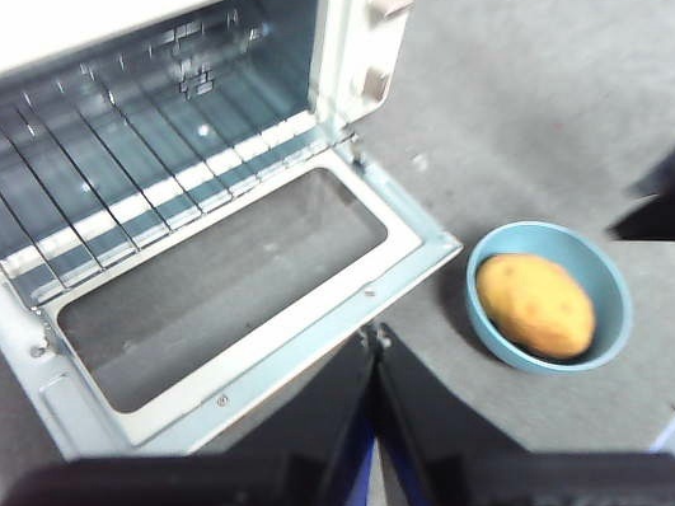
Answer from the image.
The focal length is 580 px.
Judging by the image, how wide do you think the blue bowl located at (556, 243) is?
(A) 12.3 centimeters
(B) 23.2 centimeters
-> A
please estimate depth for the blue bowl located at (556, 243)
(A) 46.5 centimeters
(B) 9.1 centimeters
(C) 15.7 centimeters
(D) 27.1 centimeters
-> A
